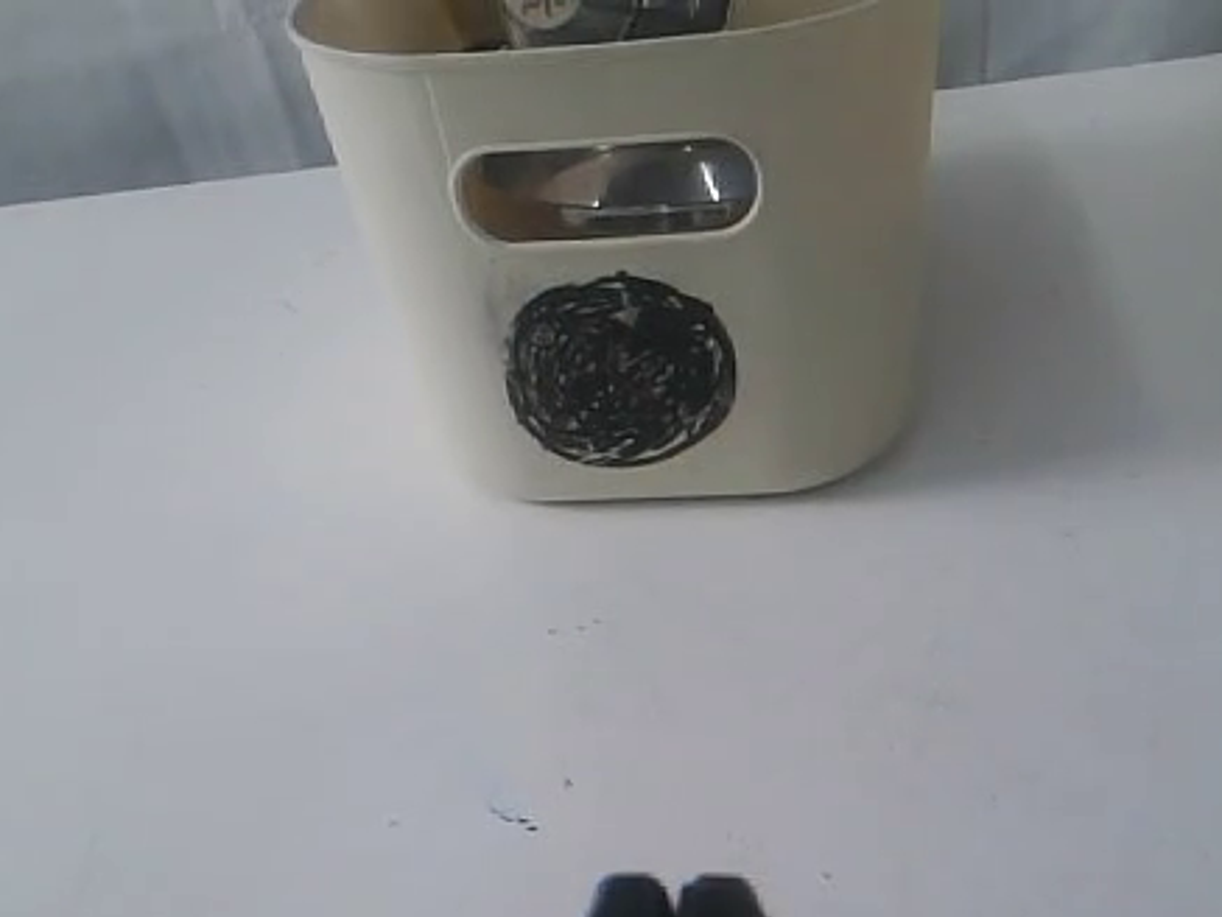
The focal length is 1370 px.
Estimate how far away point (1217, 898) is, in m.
0.292
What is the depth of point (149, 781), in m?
0.359
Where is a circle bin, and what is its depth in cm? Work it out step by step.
Position in the image: (711, 336)
Endpoints: (373, 250), (924, 250)
Apparent span = 924 - 373 = 551 px
True span ≈ 15.5 cm
Depth = focal length * true span / apparent span = 1370 * 15.5 / 551 = 38.5 cm
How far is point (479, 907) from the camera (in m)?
0.312
